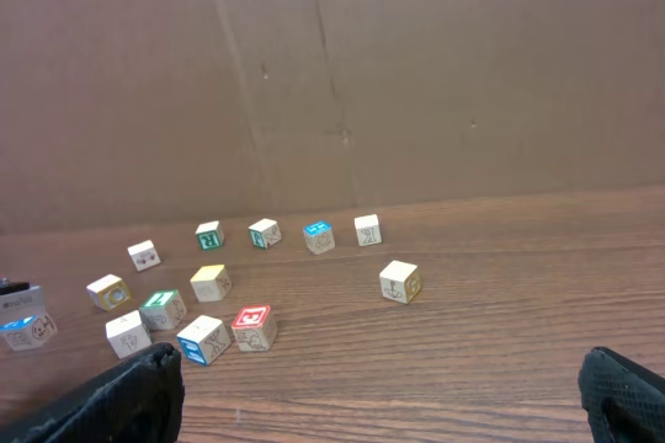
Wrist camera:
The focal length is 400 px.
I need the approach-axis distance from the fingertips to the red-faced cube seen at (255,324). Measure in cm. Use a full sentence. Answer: Counting only the direction the gripper points, the red-faced cube seen at (255,324) is ahead of the jaw tips by 22 centimeters.
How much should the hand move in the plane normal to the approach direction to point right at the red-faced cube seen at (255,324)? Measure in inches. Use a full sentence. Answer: To center the red-faced cube seen at (255,324) on the tool axis, the gripper moves 5 inches to the left and 7 inches down.
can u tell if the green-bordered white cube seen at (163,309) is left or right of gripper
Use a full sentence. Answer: Relative to the gripper, the green-bordered white cube seen at (163,309) is on the left.
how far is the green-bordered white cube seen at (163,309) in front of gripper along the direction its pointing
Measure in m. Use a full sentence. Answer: Measured along the approach axis, the fingertips are short of the green-bordered white cube seen at (163,309) by 0.27 meters.
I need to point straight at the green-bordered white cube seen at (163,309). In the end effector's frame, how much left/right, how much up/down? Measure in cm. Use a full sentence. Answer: The in-plane displacement from the gripper axis to the green-bordered white cube seen at (163,309) amounts to 24 centimeters to the left and 19 centimeters down.
